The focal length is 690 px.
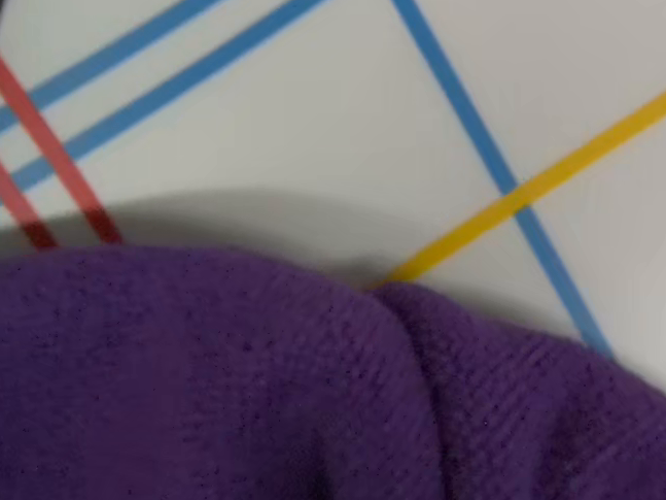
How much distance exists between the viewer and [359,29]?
90mm

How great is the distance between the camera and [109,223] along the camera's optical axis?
0.094 m

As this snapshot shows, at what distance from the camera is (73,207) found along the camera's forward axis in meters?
0.095

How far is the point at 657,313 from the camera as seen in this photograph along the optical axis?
0.085m

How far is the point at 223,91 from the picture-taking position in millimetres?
93

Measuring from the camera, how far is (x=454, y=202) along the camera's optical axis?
8.8cm

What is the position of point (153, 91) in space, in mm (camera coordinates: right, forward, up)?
(-22, 94, 19)

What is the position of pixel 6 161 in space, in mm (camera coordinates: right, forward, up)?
(-41, 97, 11)

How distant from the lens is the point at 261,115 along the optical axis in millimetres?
92

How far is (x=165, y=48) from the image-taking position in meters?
0.094

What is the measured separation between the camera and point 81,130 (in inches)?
3.76

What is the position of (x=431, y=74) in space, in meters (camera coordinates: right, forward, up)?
(0.013, 0.089, 0.021)

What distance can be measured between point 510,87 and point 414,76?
12 mm
